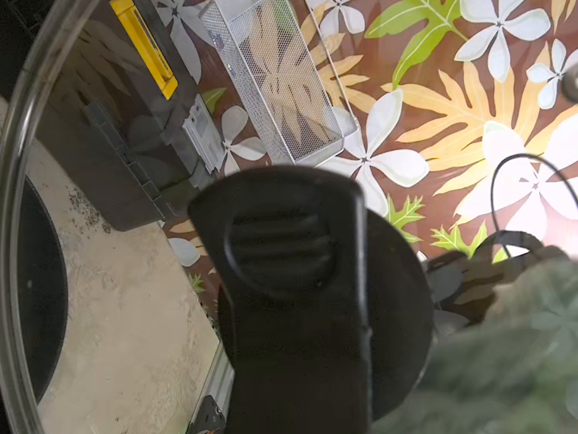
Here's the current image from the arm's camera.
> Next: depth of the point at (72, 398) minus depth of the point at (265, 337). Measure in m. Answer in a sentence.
The point at (72, 398) is more remote from the camera than the point at (265, 337) by 0.356 meters.
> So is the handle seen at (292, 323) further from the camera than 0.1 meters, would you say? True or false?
false
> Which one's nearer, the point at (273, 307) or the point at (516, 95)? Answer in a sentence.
Looking at the point at (273, 307) and the point at (516, 95), the camera sits closer to the point at (273, 307).
